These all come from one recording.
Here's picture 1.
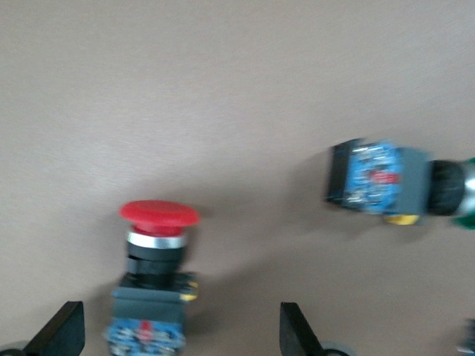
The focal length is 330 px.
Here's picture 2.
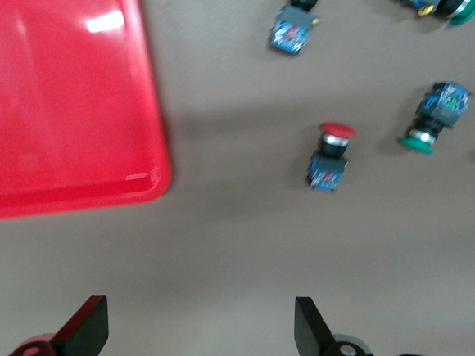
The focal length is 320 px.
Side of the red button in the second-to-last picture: left.
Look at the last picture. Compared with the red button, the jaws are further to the left in the image.
